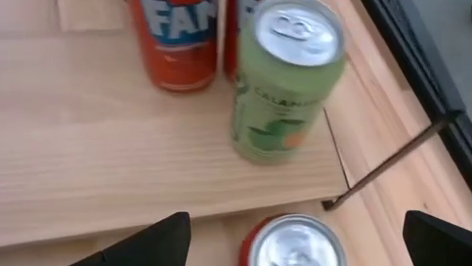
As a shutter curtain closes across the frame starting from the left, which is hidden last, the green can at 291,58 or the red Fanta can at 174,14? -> The green can
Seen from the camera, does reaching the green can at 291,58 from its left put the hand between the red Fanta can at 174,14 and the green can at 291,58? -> Yes
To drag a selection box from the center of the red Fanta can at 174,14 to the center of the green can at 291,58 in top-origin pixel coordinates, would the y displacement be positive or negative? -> Positive
